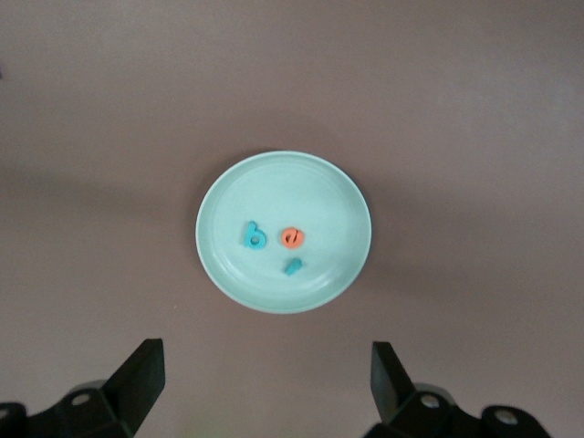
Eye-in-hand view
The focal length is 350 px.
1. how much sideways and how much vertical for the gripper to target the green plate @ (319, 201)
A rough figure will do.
You'd go 4 cm right and 5 cm up.
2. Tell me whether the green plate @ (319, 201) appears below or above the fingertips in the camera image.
In the camera image, the green plate @ (319, 201) is above the fingertips.
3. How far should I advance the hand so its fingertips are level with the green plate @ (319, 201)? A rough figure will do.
Looks like 25 cm.
